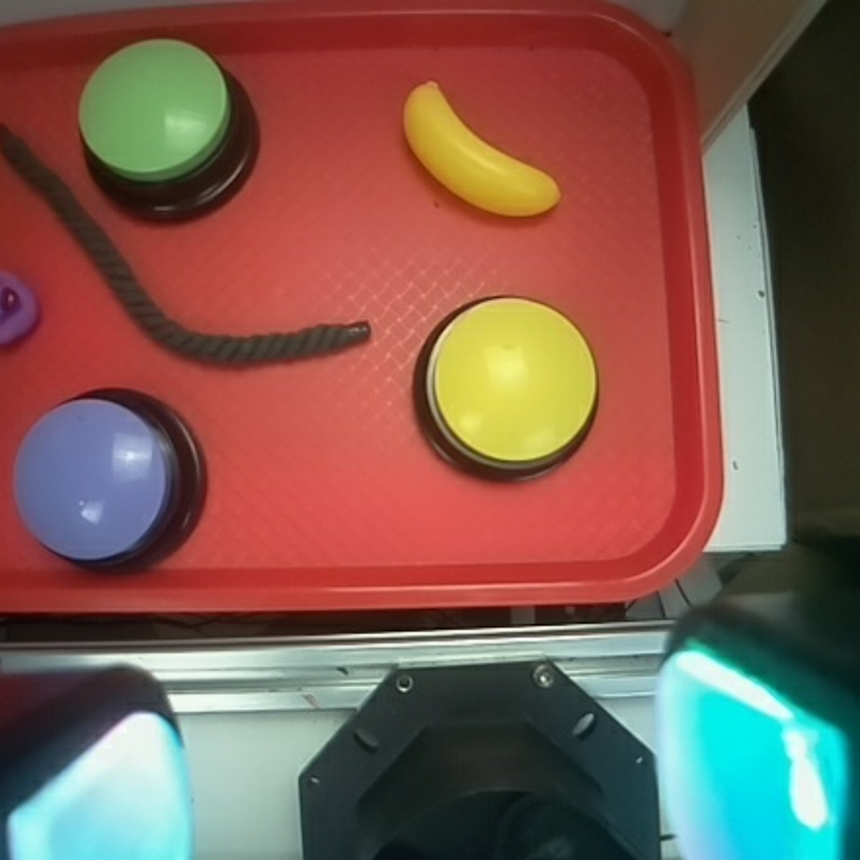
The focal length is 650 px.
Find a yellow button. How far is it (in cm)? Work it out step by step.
Position in the image: (508, 385)
Edges: (453, 320), (571, 439)
Apparent span = sqrt((571 - 453)^2 + (439 - 320)^2) = 168 px
Real span: about 7.4 cm
Depth = focal length * real span / apparent span = 650 * 7.4 / 168 = 28.6 cm
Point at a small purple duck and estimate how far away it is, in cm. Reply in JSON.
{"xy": [2, 307], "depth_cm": 29.8}
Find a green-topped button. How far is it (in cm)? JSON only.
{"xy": [168, 123], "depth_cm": 28.1}
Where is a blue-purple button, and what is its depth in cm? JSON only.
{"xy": [104, 478], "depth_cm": 27.0}
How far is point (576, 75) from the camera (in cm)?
32.4
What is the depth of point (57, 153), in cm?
31.4
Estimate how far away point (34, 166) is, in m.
0.312
